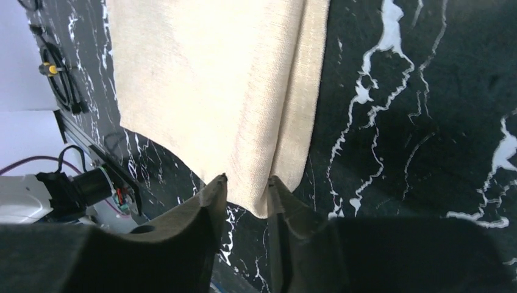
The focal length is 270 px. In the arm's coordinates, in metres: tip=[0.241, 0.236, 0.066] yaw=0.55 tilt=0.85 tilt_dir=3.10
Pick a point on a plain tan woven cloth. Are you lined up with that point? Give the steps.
Plain tan woven cloth: pixel (217, 59)
Going straight down, the gripper lands at: (296, 152)
Error right in the image ≈ -0.069 m
Error up in the image ≈ 0.056 m
Image right, in the arm's axes = (cos(yaw), sin(yaw)) = (cos(0.55), sin(0.55)) = (0.853, 0.523)
Image up, in the arm's axes = (-sin(yaw), cos(yaw)) = (-0.523, 0.853)
Move = error right × image right + error up × image up = -0.069 × (0.853, 0.523) + 0.056 × (-0.523, 0.853) = (-0.088, 0.012) m
Goal = tip + move = (0.241, 0.236) + (-0.088, 0.012) = (0.153, 0.248) m
Distance to move = √((-0.088)² + 0.012²) = 0.089 m
Lined up (within 0.02 m)? 0.089 ≥ 0.02, so no
